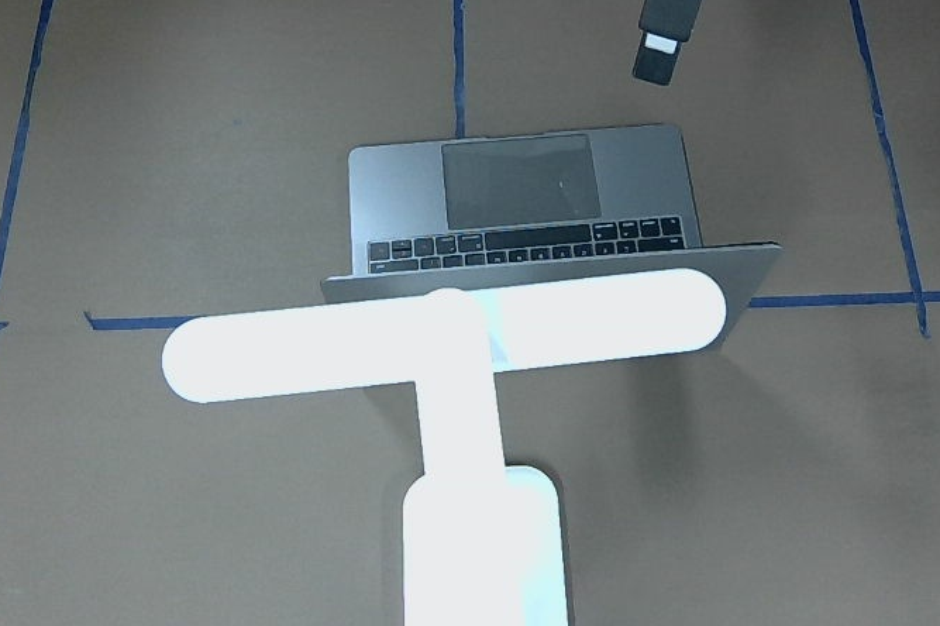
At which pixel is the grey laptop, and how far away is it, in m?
(434, 216), 0.861 m
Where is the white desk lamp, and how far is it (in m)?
(488, 543), 0.435 m
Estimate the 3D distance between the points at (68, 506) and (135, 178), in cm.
28.4
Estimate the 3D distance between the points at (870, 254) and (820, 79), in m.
0.184
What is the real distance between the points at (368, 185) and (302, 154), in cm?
7.2
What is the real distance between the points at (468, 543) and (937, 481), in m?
0.514
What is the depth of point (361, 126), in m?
0.903
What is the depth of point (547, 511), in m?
0.752
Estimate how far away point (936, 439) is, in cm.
81.0
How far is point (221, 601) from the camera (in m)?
0.736
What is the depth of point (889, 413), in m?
0.815
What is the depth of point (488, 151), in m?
0.885
